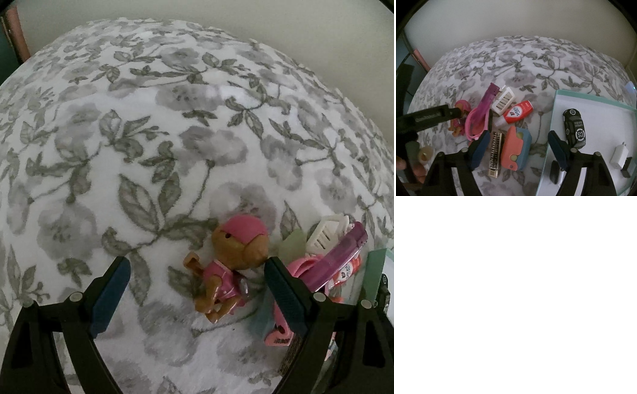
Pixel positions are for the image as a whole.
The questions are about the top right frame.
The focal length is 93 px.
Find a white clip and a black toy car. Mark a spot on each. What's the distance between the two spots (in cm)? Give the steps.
White clip: at (503, 102), depth ≈ 17.3 cm
Black toy car: at (574, 128), depth ≈ 11.9 cm
Gap in the image plane ≈ 11.9 cm
Depth gap = 17.3 − 11.9 = 5.4 cm
Total distance = √(gap in the image plane² + depth gap²) = √(11.9² + 5.4²) = 13.1 cm
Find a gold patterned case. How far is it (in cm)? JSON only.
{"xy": [495, 152], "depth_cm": 13.2}
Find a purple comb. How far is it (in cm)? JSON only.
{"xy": [488, 102], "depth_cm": 14.3}
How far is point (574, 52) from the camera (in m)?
0.245
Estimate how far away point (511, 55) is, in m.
0.268
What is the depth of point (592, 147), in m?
0.119
